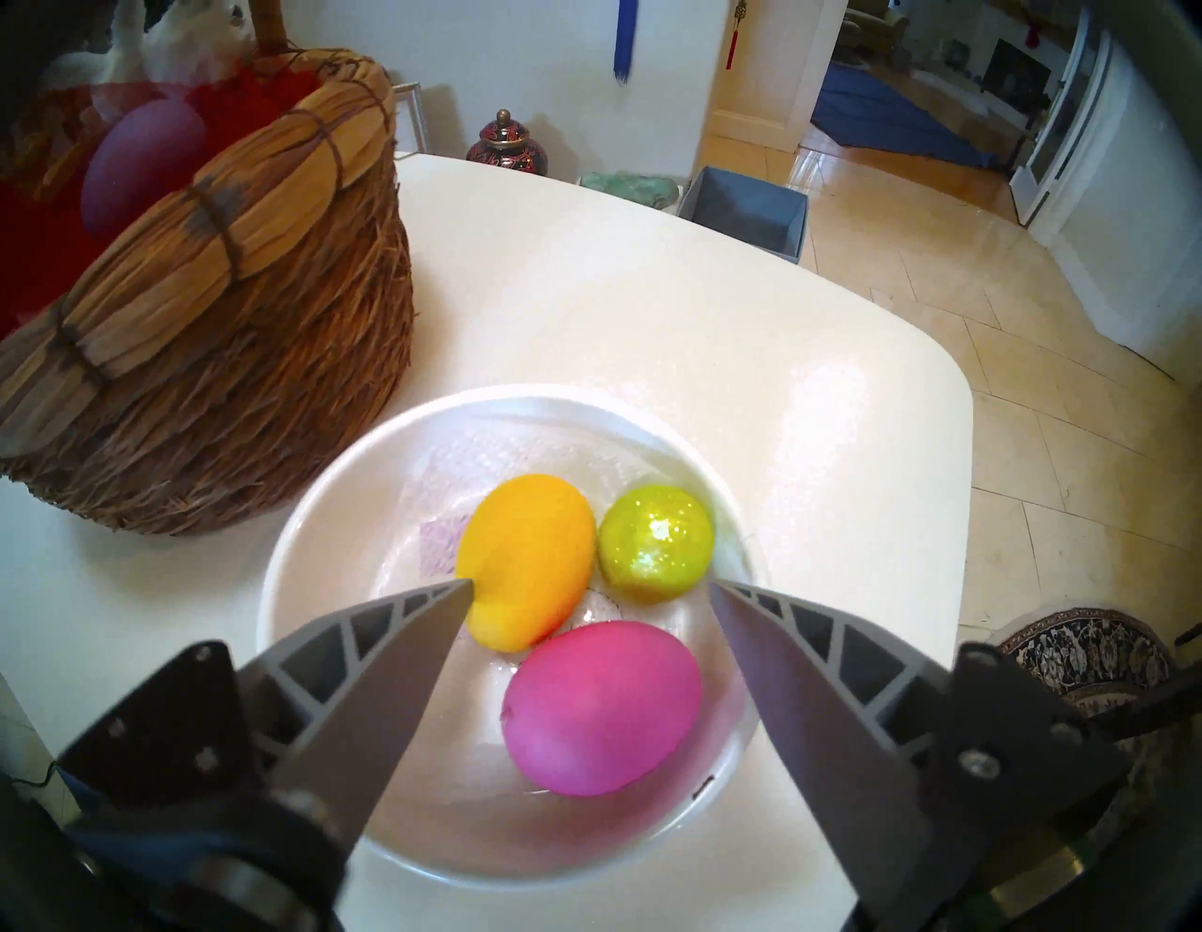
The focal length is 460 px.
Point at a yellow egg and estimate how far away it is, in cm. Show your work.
Pixel: (527, 565)
Edges: (488, 647), (560, 478)
Apparent size = sqrt((560 - 488)**2 + (647 - 478)**2) = 184 px
True size ~ 5.5 cm
Depth = focal length * true size / apparent size = 460 * 5.5 / 184 = 13.8 cm
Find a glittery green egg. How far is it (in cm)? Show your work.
Pixel: (655, 542)
Edges: (596, 545), (715, 541)
Apparent size = sqrt((715 - 596)**2 + (545 - 541)**2) = 119 px
True size ~ 3.5 cm
Depth = focal length * true size / apparent size = 460 * 3.5 / 119 = 13.5 cm
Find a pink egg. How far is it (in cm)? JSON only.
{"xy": [602, 706], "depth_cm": 10.4}
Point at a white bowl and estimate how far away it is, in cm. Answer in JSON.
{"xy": [312, 522], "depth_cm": 12.9}
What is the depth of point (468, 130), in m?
1.230
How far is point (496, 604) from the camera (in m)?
0.128
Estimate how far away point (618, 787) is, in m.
0.101
